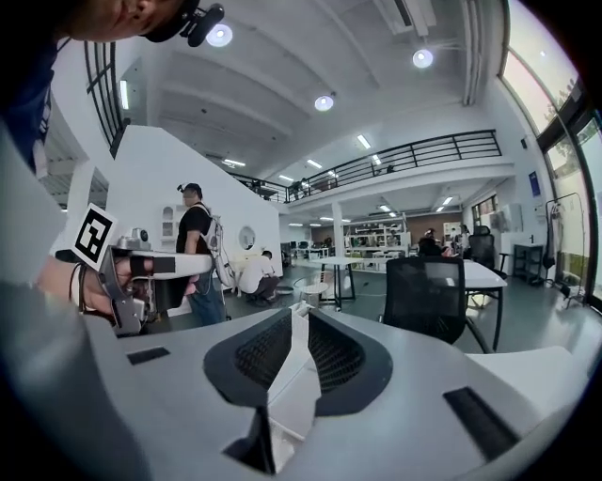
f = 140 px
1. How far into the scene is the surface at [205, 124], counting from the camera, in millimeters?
Close to 4447 mm.
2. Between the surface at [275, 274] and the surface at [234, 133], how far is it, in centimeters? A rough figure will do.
It comes to 681 cm.
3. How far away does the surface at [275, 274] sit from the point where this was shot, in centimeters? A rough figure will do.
Roughly 262 cm from the viewpoint.
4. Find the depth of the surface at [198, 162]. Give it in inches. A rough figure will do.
Roughly 100 in.
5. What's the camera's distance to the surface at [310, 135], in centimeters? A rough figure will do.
About 542 cm.
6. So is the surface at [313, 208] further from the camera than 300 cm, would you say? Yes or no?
Yes
